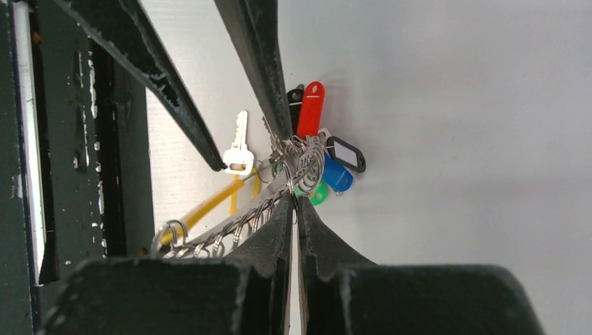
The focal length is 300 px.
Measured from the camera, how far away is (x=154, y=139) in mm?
250

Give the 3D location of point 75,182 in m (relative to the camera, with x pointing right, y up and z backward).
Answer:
(-0.185, -0.012, -0.246)

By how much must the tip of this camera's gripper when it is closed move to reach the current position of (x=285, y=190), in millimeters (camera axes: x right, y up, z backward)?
(-5, 6, -2)

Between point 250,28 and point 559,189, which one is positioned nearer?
point 250,28

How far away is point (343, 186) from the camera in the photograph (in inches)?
9.55

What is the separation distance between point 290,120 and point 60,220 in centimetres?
24.2

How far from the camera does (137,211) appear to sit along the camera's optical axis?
0.260 meters

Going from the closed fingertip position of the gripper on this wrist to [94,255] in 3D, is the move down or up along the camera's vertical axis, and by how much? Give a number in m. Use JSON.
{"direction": "down", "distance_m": 0.056}

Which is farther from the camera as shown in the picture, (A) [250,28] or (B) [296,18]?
(B) [296,18]

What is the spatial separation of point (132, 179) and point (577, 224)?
392 millimetres

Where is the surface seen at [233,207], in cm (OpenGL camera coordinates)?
(-5.5, -3.4, -25.3)

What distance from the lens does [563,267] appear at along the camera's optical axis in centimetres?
26.2

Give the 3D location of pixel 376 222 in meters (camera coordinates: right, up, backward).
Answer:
(0.067, -0.047, -0.257)

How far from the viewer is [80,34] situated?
9.54 inches

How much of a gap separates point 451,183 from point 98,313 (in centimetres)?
27.3

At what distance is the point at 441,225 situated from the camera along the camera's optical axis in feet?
0.847

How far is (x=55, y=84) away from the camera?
0.797 feet

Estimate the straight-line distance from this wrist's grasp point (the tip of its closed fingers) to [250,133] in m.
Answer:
0.118

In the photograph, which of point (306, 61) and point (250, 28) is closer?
point (250, 28)

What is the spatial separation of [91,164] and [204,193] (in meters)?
0.096

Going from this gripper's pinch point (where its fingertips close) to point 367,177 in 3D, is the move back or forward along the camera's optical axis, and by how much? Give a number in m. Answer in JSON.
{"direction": "forward", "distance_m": 0.106}

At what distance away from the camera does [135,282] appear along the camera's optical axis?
0.032 m

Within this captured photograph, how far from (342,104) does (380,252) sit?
131 mm

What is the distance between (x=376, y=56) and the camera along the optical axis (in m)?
0.252

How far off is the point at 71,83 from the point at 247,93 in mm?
144
